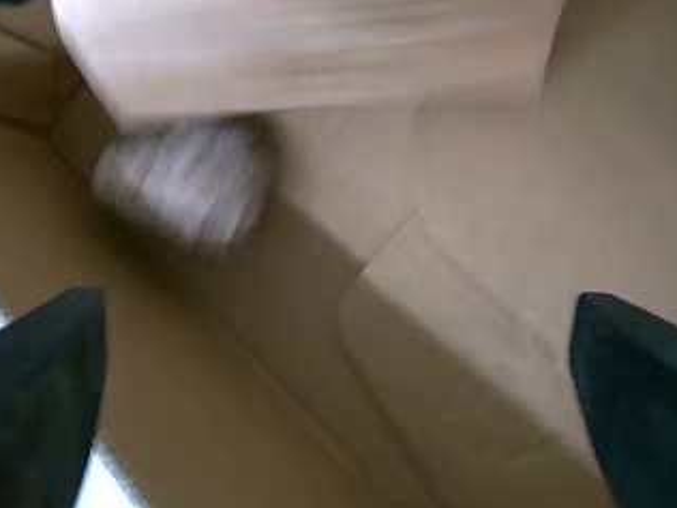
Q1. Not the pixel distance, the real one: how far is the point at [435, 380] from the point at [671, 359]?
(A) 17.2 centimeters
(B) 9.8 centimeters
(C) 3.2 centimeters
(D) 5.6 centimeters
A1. (A) 17.2 centimeters

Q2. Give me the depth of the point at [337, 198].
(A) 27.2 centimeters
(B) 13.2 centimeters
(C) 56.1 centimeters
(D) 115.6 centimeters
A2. (A) 27.2 centimeters

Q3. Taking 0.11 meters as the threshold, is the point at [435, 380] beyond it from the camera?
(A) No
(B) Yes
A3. (B) Yes

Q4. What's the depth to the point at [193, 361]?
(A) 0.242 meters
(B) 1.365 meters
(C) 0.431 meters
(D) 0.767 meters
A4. (A) 0.242 meters

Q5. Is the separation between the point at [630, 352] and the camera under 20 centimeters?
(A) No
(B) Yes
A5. (B) Yes

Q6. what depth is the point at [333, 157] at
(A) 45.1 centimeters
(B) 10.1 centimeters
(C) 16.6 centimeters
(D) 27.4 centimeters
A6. (D) 27.4 centimeters

